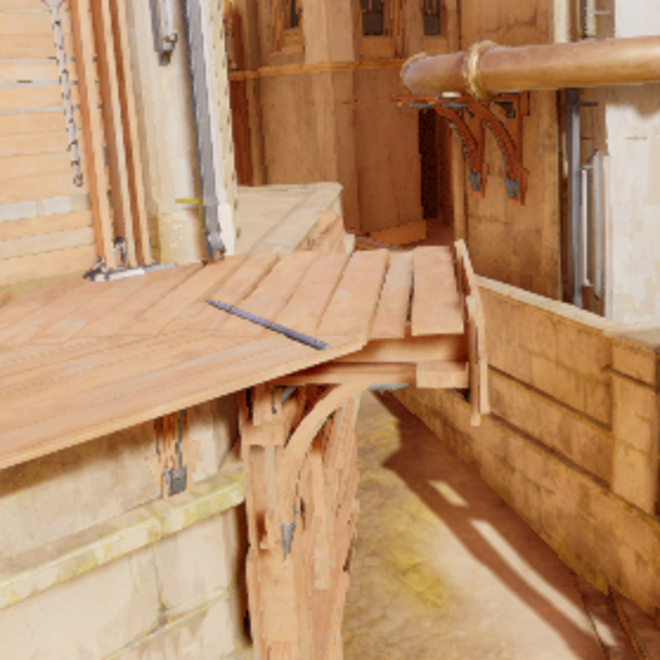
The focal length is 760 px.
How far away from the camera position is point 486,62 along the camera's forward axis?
28.4 ft

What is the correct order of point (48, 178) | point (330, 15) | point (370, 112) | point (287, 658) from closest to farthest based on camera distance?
point (287, 658), point (48, 178), point (330, 15), point (370, 112)

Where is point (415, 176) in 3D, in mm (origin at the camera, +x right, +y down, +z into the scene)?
(2198, -4053, 19067)

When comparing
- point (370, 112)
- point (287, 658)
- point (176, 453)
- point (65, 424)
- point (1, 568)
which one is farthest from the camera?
point (370, 112)

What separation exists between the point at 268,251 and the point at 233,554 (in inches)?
112

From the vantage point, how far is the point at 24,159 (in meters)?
5.87

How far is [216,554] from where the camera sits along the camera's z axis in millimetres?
5176

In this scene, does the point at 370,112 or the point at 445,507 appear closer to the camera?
the point at 445,507

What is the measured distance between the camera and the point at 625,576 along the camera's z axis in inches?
353

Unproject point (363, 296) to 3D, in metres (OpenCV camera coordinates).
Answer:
(0.23, -0.26, 5.23)

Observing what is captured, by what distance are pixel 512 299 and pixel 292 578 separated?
555 cm

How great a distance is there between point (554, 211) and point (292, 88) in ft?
33.5

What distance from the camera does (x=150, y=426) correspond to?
4.67 m

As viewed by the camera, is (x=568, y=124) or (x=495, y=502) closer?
(x=568, y=124)

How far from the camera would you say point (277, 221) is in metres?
9.20

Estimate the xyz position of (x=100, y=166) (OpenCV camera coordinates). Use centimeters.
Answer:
(-187, -136, 607)

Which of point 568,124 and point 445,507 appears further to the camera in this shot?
point 445,507

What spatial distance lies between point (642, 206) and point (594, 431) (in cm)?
268

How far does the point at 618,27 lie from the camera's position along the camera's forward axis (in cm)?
828

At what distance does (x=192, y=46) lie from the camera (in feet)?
19.5

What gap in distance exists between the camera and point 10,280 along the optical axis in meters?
6.03

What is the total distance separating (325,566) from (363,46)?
44.4 ft

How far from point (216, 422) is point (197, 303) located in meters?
0.86
